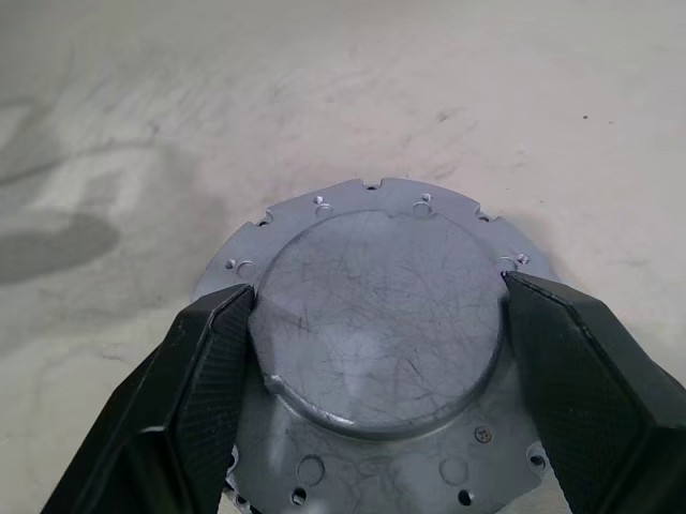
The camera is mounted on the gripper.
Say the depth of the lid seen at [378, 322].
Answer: 9.6 cm
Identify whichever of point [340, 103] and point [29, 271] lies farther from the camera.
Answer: point [340, 103]
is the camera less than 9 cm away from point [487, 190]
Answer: no
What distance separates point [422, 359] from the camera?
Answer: 9.0 cm
